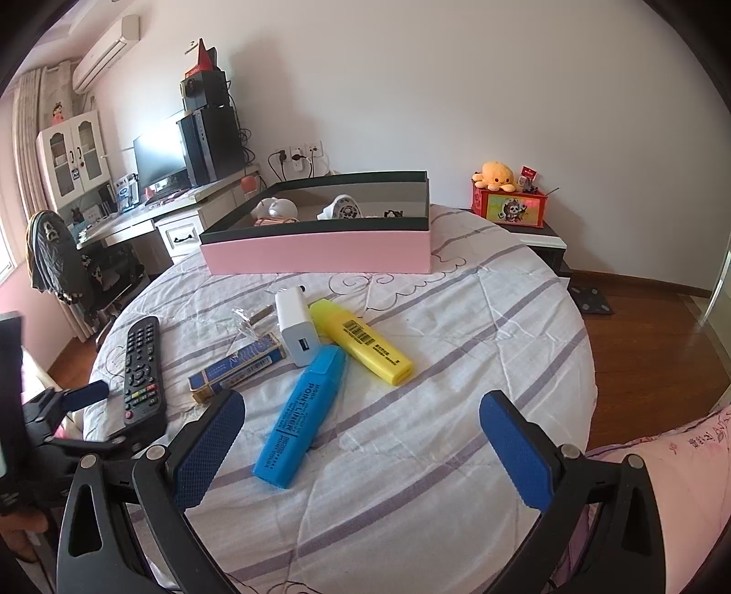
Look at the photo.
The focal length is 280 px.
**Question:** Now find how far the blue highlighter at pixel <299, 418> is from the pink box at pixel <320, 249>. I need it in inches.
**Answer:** Looks like 7.3 inches.

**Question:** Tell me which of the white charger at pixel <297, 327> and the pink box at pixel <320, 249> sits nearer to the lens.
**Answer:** The white charger is closer.

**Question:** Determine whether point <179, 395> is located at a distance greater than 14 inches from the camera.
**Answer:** No.

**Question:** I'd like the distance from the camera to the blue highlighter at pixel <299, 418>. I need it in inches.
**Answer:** That's 6.0 inches.

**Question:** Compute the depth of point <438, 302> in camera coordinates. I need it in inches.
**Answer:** 9.4 inches.

